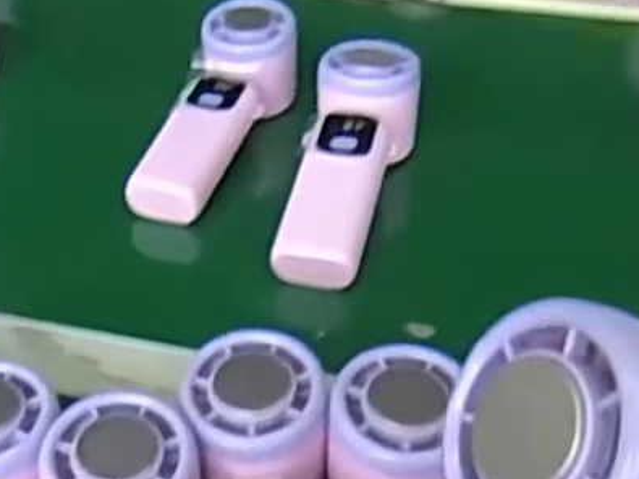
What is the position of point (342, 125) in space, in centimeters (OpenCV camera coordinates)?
(1.2, -6.1, 60.3)

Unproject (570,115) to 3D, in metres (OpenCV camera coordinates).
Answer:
(0.189, -0.094, 0.864)

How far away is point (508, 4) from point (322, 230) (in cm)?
34.0

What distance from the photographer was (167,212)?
0.591 m

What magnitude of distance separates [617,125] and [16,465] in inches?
22.96

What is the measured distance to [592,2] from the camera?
0.811 metres

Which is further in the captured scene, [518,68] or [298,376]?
[518,68]

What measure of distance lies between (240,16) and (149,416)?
13.03 inches

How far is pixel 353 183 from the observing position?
1.901 feet

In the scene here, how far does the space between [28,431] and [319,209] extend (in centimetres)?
21.2

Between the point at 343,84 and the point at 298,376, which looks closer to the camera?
the point at 298,376

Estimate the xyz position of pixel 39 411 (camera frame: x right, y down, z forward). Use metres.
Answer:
(-0.104, 0.064, 0.413)

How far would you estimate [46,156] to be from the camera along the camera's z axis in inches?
50.91

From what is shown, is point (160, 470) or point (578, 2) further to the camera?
point (578, 2)

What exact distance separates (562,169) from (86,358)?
48.0 cm

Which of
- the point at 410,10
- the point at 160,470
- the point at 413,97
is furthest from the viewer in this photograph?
the point at 410,10

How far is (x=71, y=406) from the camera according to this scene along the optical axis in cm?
40.8

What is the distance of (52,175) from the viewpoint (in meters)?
1.300

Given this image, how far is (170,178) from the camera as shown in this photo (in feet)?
1.951

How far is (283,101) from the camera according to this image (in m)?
0.677

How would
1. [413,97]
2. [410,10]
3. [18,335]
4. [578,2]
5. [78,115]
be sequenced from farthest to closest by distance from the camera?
[78,115] > [410,10] > [578,2] > [413,97] > [18,335]

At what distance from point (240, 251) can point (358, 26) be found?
0.317 m

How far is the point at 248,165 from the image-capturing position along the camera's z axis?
67.6 centimetres
